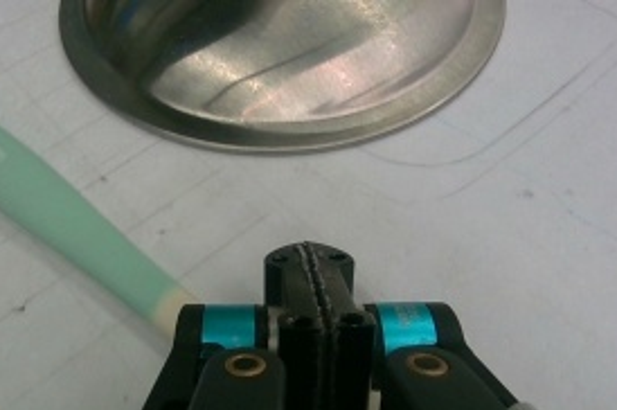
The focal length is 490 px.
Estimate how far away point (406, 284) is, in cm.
11.3
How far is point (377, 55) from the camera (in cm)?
14.0
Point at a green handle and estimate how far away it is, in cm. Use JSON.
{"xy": [37, 203], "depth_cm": 12.3}
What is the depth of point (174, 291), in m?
0.112
